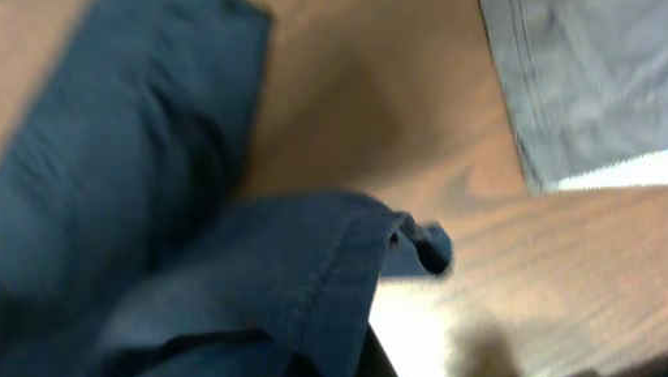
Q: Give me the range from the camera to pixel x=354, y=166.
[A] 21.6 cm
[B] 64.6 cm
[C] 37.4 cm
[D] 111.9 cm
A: [C]
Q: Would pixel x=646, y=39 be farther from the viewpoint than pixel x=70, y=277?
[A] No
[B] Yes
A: [A]
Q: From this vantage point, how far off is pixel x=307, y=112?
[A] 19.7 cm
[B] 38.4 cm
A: [B]
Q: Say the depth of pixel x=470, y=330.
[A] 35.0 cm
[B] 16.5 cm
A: [A]
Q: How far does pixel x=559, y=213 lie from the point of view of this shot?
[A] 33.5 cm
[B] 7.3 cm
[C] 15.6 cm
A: [A]
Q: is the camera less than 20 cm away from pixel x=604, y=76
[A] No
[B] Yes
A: [A]
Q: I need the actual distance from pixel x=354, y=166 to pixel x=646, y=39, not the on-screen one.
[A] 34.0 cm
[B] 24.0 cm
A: [B]
